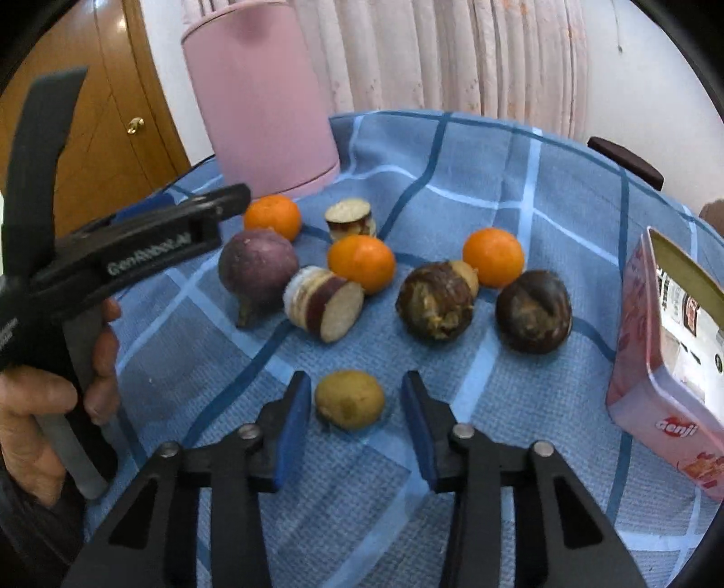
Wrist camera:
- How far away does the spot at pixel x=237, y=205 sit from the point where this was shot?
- ~5 in
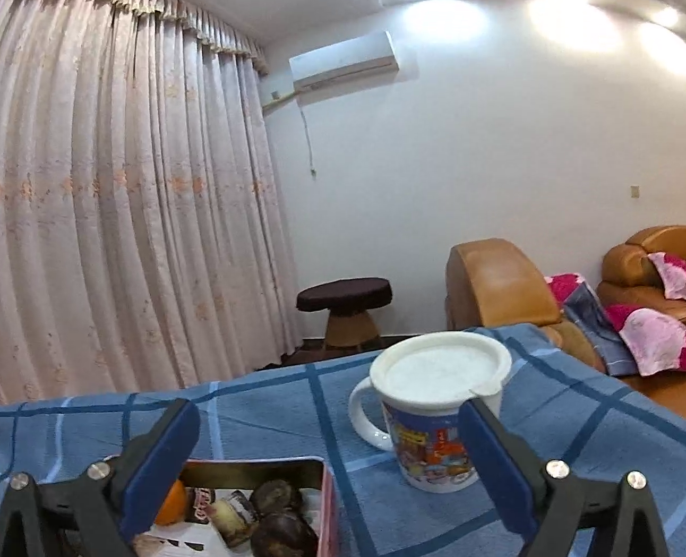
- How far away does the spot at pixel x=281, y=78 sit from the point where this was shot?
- ~93 in
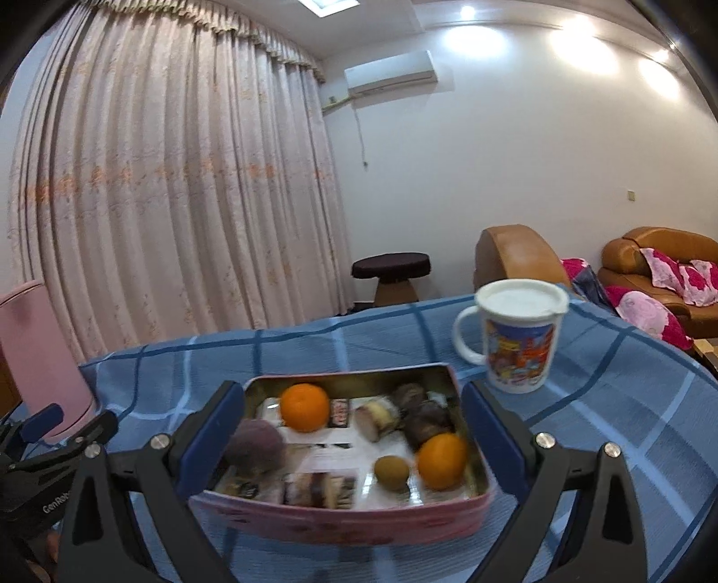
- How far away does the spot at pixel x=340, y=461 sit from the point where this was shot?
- ~8 in
